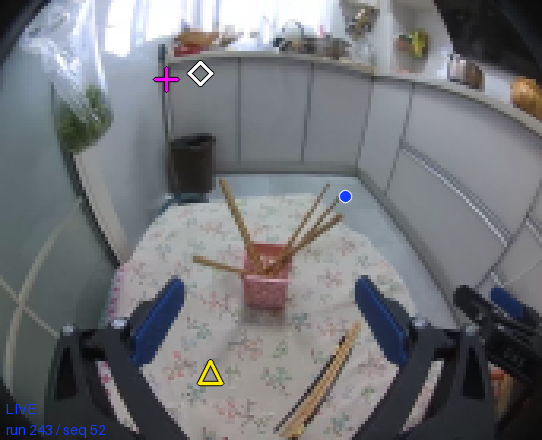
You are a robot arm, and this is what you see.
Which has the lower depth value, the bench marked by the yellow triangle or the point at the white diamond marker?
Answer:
bench marked by the yellow triangle
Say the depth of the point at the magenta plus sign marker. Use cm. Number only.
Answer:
85.0
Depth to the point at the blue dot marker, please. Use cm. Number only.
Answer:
120.2
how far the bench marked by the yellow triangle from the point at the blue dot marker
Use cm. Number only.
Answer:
116.1
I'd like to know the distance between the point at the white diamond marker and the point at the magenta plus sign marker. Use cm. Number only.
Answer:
19.6
